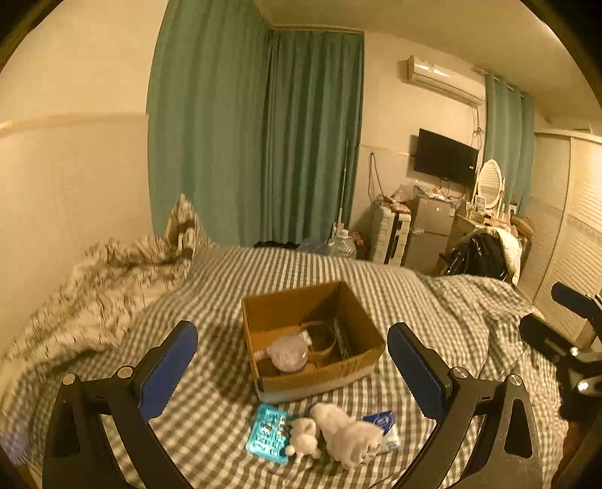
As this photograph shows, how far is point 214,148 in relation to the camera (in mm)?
1201

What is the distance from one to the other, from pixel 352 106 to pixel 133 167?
204.8 centimetres

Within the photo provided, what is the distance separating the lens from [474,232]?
1.198 metres

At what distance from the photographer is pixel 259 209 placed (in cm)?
237.8

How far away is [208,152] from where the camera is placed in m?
1.148

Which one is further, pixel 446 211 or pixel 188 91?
pixel 446 211

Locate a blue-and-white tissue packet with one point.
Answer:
[385,429]

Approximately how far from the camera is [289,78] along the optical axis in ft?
5.983

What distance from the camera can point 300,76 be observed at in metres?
1.810

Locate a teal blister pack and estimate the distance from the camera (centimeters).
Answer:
[269,432], 27.9 centimeters

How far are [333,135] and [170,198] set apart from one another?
1738 millimetres

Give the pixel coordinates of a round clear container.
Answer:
(289, 354)

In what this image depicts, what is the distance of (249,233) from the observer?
6.965 ft

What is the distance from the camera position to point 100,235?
50.4 centimetres

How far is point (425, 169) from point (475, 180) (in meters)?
0.619

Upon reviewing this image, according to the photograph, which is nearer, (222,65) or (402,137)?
(222,65)

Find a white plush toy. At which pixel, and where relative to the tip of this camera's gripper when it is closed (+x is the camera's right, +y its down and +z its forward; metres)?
(338, 432), offset (0.068, 0.216, 0.127)

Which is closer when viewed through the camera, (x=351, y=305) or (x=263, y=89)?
(x=351, y=305)

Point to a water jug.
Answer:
[340, 245]

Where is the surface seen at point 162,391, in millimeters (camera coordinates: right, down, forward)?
(-48, 50, 66)

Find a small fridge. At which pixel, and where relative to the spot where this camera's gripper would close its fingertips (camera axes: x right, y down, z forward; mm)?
[429,233], offset (1222, -243, 1662)

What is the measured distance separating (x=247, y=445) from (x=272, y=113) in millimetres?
2407

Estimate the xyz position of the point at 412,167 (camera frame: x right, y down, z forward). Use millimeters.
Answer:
(1185, -884, 1941)
